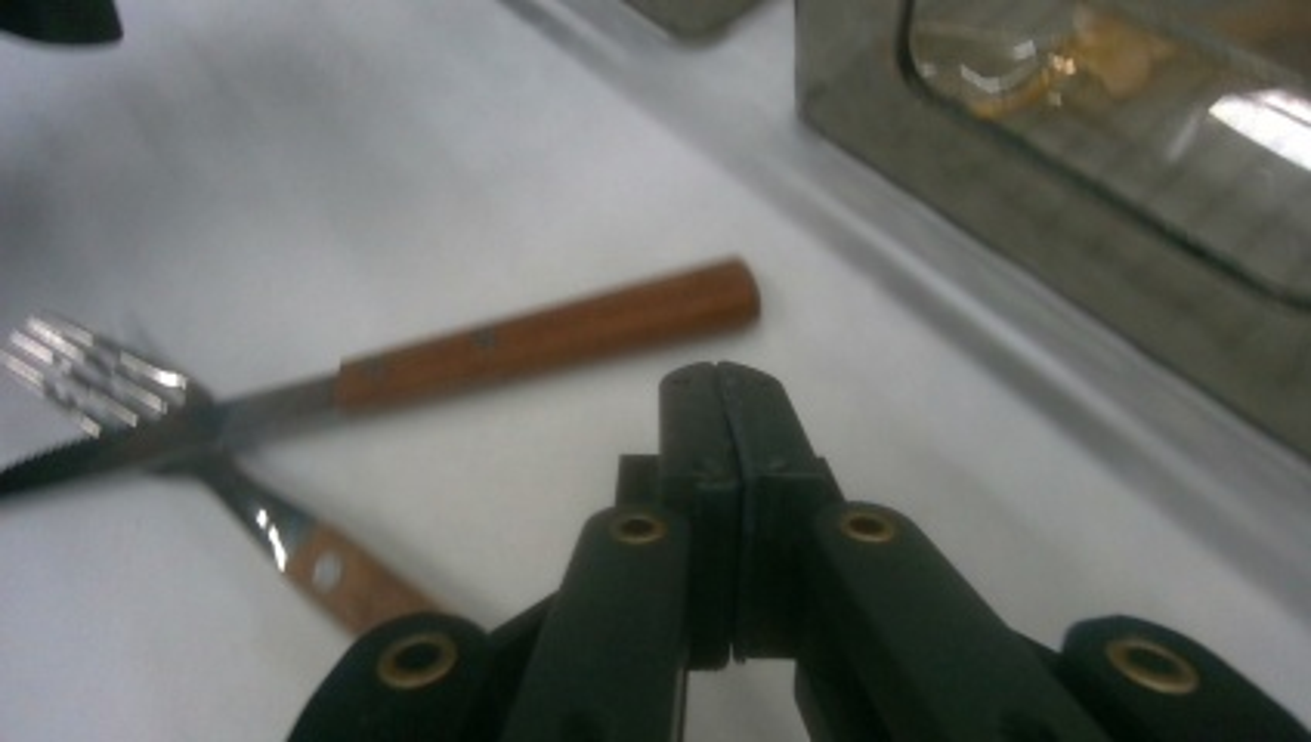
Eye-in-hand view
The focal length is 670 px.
1. I want to know how far the brown wooden handle @ (697, 301) is from the camera.
1: 30.5 cm
2: 14.7 cm
3: 3.4 cm
4: 7.0 cm
2: 14.7 cm
2. Judging by the image, how wide do you think the brown wooden handle @ (697, 301) is?
1.3 cm
3. From where this photo was taken, how far away is the fork?
1: 9.3 cm
2: 35.0 cm
3: 4.8 cm
4: 18.1 cm
4: 18.1 cm
4. From end to end, how long is the brown wooden handle @ (697, 301)?
1: 15.0 cm
2: 23.6 cm
3: 9.5 cm
3: 9.5 cm
